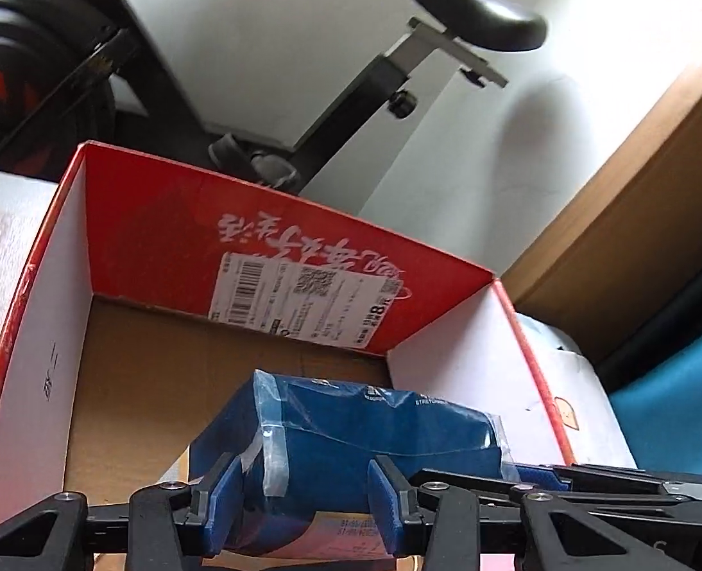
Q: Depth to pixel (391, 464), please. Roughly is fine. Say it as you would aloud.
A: Five inches
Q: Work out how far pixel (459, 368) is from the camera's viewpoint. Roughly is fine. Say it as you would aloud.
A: Fourteen inches
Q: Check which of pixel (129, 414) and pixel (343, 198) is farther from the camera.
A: Pixel (343, 198)
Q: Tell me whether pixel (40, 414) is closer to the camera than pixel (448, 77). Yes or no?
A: Yes
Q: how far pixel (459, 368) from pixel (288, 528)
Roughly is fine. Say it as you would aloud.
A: Ten inches
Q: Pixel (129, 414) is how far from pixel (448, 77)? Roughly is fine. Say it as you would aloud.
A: Forty-one inches
